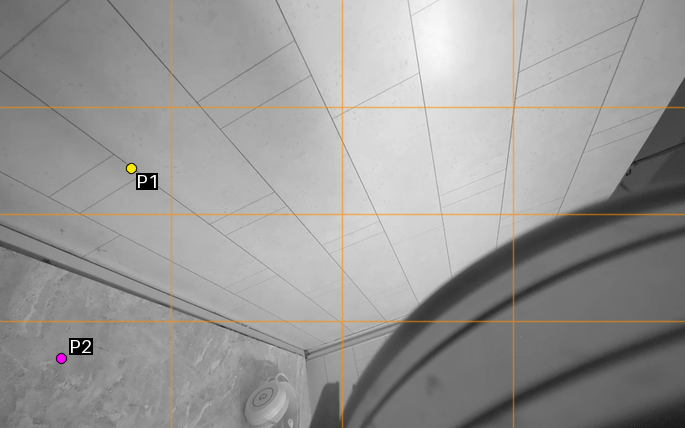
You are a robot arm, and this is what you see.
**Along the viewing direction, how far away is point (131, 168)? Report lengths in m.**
Approx. 0.372 metres.

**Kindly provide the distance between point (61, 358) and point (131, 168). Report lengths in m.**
Approx. 0.266 metres.

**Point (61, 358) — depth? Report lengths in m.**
Approx. 0.364 metres.

